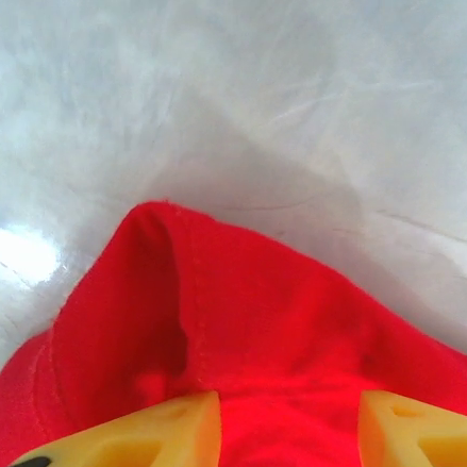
If the goal is to get the bright glare nearer the photo's vertical midline, should I tap its right or left side?
Answer: left
Which vertical edge of the picture, right or left, is furthest from the bright glare?
Answer: right
